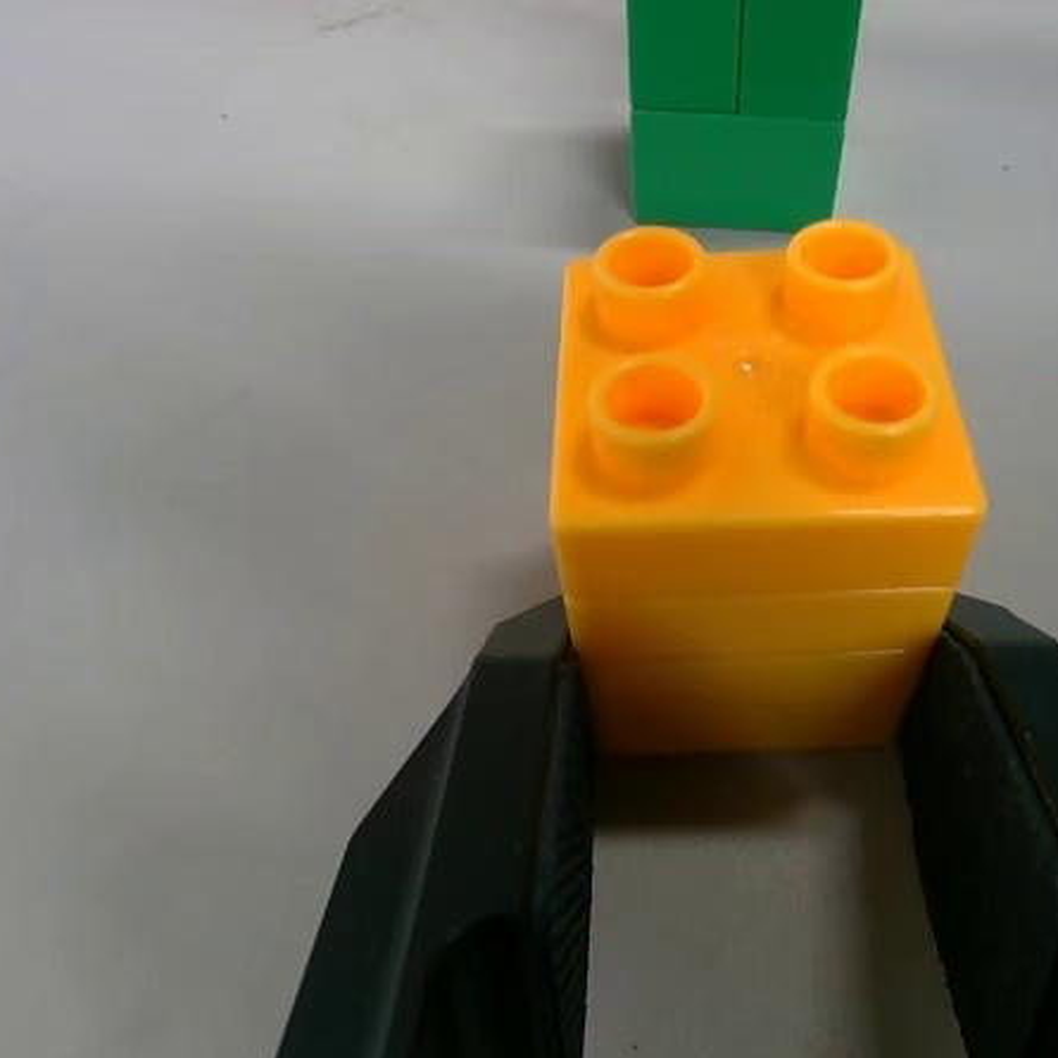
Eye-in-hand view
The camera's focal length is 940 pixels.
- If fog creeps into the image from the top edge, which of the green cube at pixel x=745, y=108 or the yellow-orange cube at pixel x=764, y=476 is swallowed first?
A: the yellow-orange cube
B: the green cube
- B
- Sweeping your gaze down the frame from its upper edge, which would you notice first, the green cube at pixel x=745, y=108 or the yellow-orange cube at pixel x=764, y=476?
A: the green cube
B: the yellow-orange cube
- A
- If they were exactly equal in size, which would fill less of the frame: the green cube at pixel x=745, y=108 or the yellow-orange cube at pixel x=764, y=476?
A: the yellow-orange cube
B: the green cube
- B
